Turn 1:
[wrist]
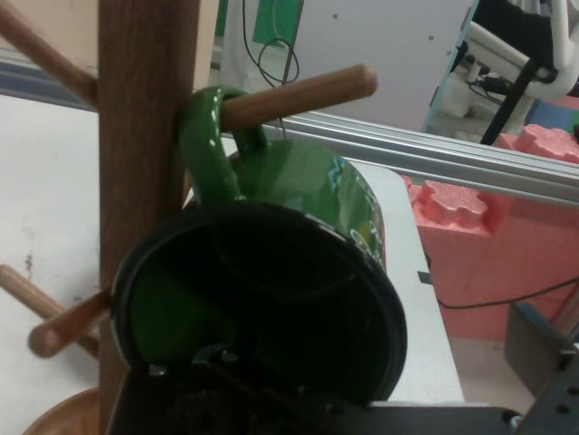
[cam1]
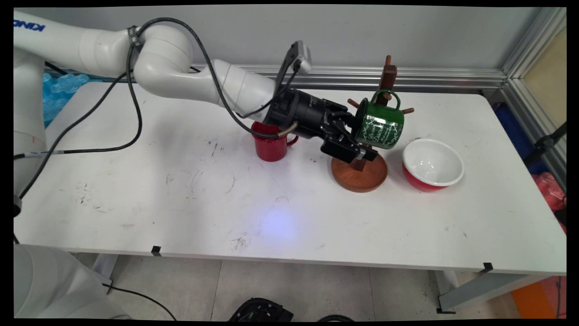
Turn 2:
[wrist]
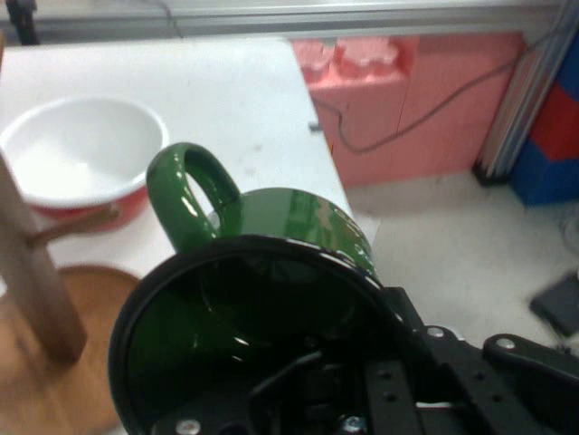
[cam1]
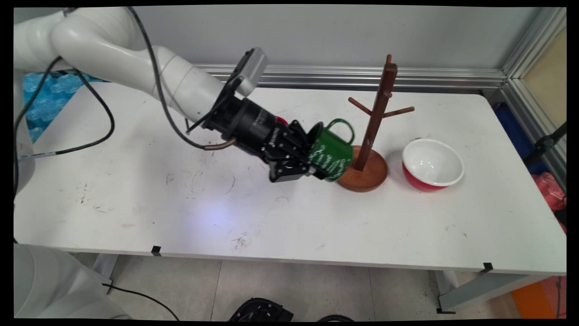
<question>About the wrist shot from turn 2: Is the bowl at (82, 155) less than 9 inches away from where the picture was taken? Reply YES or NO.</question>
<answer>NO.</answer>
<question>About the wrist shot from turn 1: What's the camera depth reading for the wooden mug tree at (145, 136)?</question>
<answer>6.8 inches.</answer>
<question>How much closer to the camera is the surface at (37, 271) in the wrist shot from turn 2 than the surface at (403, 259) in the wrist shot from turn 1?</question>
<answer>10.7 inches.</answer>
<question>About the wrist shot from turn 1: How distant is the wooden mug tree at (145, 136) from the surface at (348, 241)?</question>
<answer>2.8 inches.</answer>
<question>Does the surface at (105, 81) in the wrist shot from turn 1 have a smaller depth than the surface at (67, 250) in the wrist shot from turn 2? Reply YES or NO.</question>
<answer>YES.</answer>
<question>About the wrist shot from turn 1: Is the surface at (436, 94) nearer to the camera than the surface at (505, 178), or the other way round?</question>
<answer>The surface at (505, 178).</answer>
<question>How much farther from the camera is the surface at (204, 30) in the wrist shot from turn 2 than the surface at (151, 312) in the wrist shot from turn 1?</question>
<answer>29.0 inches.</answer>
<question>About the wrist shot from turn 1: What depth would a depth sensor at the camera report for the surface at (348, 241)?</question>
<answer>6.2 inches.</answer>
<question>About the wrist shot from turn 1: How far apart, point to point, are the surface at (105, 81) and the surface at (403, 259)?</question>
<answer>18.6 inches.</answer>
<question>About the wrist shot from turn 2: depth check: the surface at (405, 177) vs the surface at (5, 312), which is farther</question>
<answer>The surface at (405, 177).</answer>
